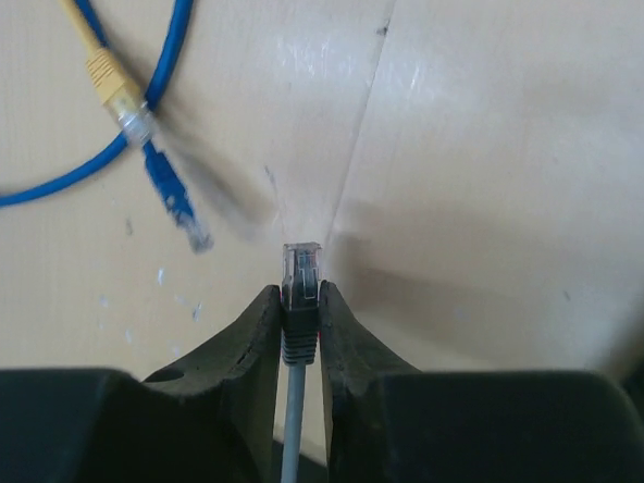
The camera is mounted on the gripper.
farther from viewpoint the surface at (316, 457) vs the surface at (432, 368)	the surface at (316, 457)
nearest pick (the surface at (29, 0), the surface at (265, 460))	the surface at (265, 460)
the surface at (577, 180) distance from lens	12.3 cm
